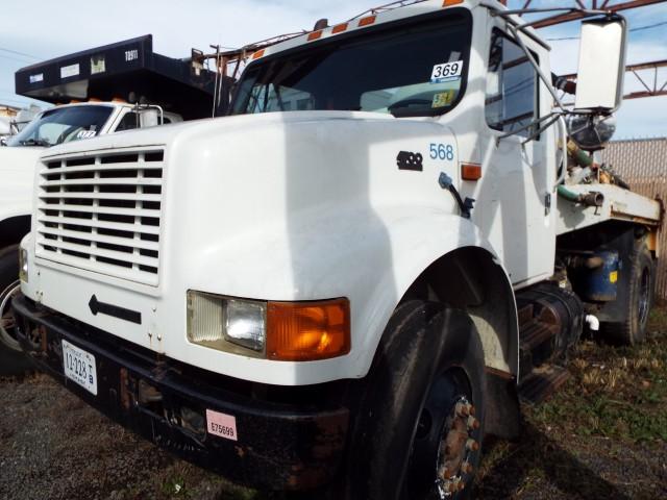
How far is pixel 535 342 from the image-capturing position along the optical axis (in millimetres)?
3268

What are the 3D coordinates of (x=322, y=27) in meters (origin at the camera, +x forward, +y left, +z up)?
(3.62, 0.07, 1.50)

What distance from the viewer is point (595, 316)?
17.1 ft

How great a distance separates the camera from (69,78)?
633cm

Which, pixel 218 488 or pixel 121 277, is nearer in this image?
pixel 121 277

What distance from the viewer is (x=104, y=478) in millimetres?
2775

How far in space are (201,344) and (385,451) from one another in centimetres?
71

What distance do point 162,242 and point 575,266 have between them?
14.2ft

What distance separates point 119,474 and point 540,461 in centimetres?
227

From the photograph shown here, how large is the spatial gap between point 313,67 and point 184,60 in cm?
340

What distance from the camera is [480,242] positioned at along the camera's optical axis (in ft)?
7.93

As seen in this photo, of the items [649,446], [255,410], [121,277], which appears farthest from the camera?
[649,446]

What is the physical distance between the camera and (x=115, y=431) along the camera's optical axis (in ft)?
10.6

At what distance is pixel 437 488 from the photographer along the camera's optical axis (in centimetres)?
221

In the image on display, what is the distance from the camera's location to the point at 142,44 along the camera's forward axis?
5590mm

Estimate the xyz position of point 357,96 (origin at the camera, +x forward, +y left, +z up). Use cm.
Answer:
(304, -14, 87)

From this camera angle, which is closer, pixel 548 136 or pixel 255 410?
pixel 255 410

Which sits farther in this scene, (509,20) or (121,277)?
(509,20)

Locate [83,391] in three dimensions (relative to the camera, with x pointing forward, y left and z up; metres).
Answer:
(2.28, 1.06, -0.60)

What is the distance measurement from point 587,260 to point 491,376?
2785 mm

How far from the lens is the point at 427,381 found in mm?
1991

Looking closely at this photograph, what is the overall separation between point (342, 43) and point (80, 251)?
1.91m

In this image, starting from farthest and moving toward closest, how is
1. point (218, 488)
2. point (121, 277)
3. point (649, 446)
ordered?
point (649, 446)
point (218, 488)
point (121, 277)
